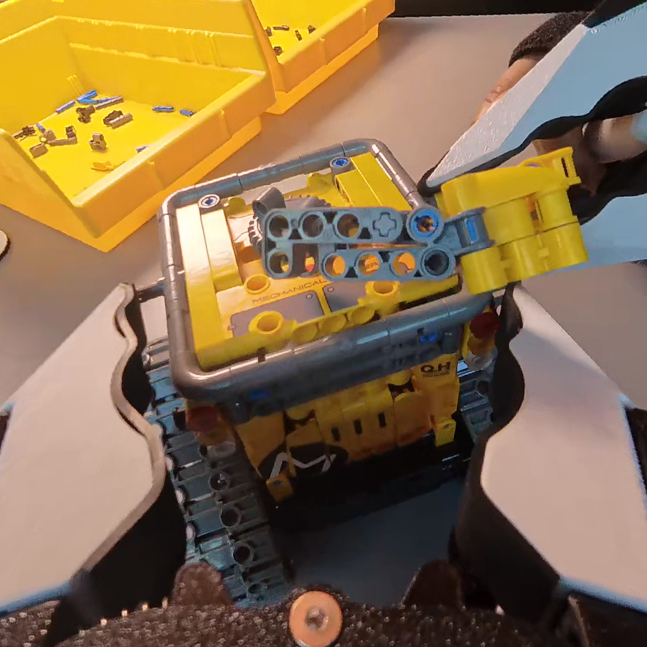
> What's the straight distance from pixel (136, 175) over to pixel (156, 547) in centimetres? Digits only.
30.6
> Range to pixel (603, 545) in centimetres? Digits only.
6.3
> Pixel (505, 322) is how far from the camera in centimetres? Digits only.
11.9
